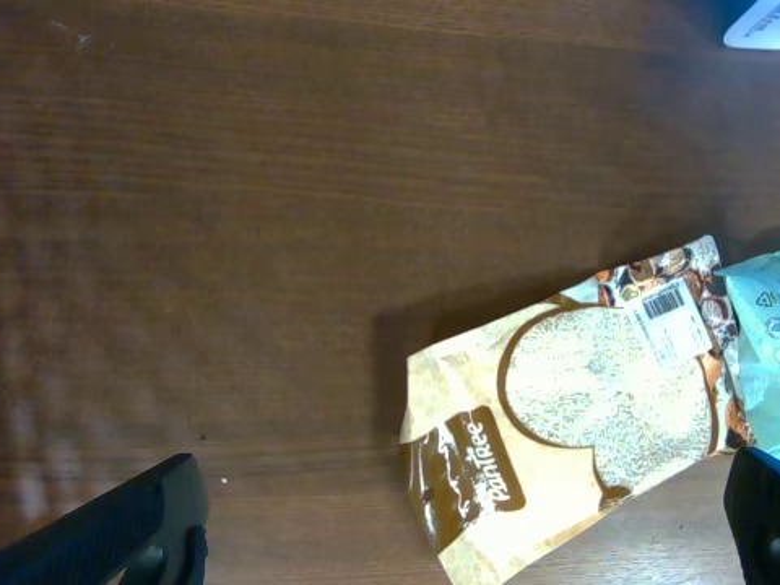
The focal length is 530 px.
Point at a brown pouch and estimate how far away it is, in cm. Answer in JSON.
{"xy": [571, 400], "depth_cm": 32.6}
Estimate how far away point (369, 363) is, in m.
0.322
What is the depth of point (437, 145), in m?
0.321
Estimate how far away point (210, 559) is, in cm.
31.4
